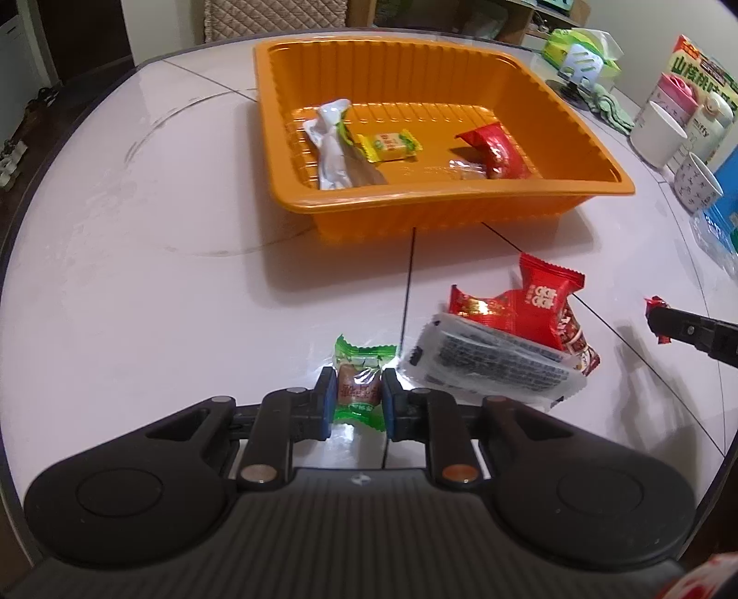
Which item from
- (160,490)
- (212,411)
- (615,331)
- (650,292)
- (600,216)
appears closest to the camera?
(160,490)

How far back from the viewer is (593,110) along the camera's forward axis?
0.412 metres

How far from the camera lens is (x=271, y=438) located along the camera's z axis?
7.4 cm

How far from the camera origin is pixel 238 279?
0.656 feet

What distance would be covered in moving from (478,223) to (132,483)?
255mm

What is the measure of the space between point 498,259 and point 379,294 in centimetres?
9.4

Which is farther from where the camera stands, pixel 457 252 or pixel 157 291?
pixel 457 252

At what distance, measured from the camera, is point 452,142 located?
28.7 cm

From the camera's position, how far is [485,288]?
219mm

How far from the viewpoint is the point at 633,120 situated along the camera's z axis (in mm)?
471

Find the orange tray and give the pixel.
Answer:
(443, 207)

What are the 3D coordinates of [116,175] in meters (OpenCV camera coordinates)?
(-0.213, -0.101, 0.230)

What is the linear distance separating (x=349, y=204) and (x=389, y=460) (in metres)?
0.129

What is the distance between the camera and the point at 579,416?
7.20 inches

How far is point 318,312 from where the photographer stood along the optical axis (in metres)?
0.197

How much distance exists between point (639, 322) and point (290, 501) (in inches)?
12.17

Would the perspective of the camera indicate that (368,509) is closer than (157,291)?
Yes

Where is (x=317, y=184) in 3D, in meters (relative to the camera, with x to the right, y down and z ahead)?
(-0.032, -0.077, 0.237)
